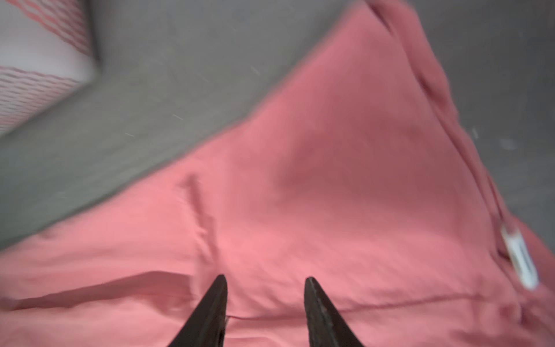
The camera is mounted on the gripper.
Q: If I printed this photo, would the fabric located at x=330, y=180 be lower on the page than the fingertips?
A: no
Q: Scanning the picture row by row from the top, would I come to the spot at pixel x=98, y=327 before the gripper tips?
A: no
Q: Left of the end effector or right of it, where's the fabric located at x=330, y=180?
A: right
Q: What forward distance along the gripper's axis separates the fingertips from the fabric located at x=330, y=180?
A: 6.9 centimetres
